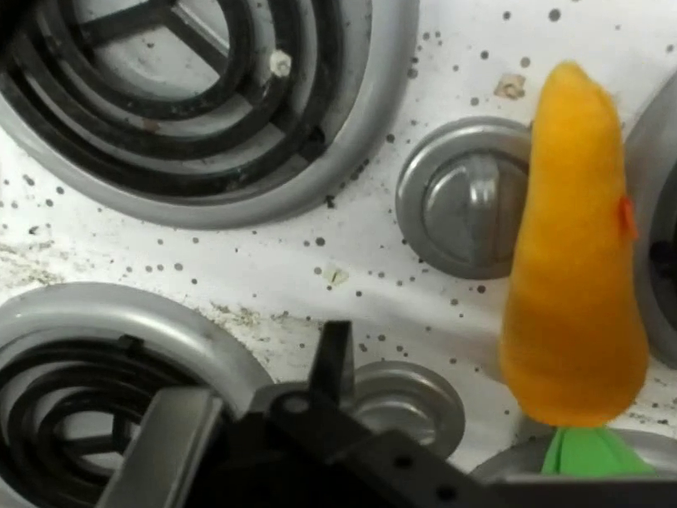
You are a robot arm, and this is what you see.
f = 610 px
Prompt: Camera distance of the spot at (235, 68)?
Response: approx. 17.3 centimeters

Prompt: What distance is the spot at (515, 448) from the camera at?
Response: approx. 23.0 centimeters

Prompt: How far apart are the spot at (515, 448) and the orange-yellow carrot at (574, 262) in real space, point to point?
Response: approx. 10.8 centimeters

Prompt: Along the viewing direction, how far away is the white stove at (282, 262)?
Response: approx. 21.5 centimeters

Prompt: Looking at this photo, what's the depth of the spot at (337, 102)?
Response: approx. 17.9 centimeters

